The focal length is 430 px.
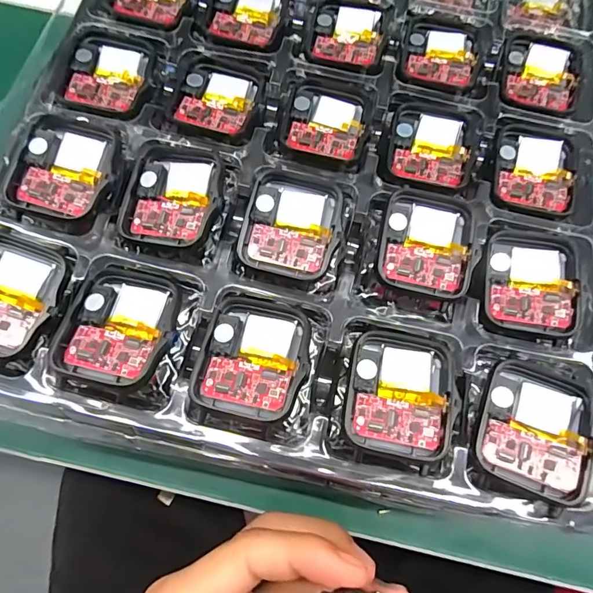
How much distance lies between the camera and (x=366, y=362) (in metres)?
0.157

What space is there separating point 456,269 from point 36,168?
17.4 cm

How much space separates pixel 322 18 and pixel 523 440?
0.211 m

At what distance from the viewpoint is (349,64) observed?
20.7cm

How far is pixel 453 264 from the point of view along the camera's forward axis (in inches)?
6.74

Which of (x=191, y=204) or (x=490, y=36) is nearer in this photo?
(x=191, y=204)

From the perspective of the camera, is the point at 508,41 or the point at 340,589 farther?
the point at 508,41

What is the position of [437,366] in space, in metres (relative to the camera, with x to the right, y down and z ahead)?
(0.053, 0.026, 0.161)

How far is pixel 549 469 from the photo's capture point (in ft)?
0.469

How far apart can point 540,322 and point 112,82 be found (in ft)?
0.694

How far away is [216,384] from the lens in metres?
0.151

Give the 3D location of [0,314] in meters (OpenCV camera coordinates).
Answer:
(-0.106, 0.007, 0.155)

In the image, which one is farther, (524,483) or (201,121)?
(201,121)

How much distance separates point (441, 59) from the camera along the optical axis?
0.210m

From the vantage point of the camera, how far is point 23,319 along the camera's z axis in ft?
0.510

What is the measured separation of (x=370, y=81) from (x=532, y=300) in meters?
0.123

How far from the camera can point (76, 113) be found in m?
0.185

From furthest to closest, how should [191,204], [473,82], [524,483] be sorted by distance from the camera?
[473,82] > [191,204] > [524,483]

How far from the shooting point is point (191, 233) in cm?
16.9

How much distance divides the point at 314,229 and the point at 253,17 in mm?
124

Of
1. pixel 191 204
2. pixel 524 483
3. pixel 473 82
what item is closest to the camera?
pixel 524 483

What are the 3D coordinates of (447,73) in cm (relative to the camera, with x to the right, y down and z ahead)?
(7.3, -10.7, 20.7)

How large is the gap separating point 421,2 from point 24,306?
24.2cm
